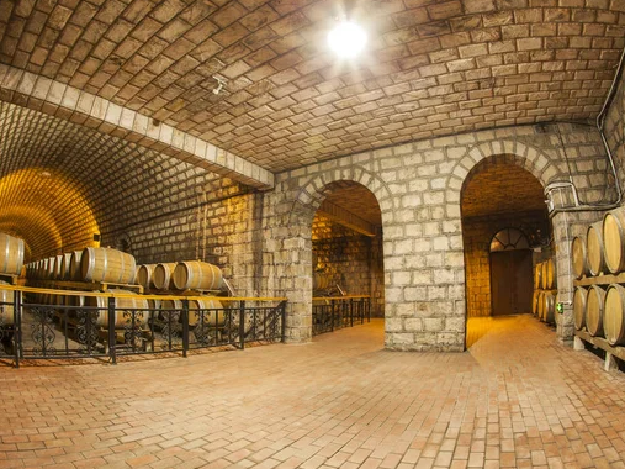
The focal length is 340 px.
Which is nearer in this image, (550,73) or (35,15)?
(35,15)

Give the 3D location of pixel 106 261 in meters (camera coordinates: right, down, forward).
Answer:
(-4.11, 0.53, 6.58)

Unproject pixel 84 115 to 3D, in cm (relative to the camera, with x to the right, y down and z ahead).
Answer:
(-351, -183, 508)

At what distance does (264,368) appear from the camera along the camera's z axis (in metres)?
5.04

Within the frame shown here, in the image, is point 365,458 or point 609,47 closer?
point 365,458

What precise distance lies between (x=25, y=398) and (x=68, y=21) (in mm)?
4046

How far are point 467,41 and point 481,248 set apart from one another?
36.6 ft

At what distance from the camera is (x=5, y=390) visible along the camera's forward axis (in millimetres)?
3196

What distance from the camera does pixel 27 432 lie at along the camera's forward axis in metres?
2.39

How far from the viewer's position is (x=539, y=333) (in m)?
7.30

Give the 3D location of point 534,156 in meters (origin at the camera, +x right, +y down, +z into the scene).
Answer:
(4.06, -1.43, 6.45)

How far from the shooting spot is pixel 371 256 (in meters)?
15.5

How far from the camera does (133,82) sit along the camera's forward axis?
4.89m

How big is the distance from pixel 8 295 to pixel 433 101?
766cm

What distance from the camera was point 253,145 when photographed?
7.04m

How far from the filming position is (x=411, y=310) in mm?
6642

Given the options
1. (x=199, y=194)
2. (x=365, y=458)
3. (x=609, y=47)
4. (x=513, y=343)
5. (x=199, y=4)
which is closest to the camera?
(x=365, y=458)

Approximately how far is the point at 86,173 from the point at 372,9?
41.3 feet

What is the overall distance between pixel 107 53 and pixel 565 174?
7.53 m

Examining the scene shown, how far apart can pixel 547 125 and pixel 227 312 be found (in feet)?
23.9

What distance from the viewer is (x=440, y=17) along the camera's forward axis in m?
3.91

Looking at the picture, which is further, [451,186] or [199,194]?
[199,194]

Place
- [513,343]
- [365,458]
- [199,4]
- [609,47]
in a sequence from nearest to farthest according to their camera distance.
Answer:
[365,458], [199,4], [609,47], [513,343]
